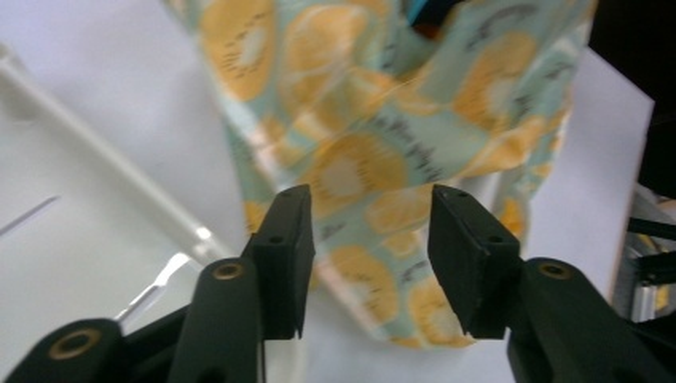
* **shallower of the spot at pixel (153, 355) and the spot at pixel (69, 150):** the spot at pixel (153, 355)
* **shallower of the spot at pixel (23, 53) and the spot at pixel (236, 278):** the spot at pixel (236, 278)
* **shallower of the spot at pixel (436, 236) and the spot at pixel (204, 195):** the spot at pixel (436, 236)
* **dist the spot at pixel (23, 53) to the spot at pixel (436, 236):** 9.1 inches
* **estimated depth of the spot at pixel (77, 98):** 7.2 inches
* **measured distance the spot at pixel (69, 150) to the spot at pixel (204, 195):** 2.6 inches
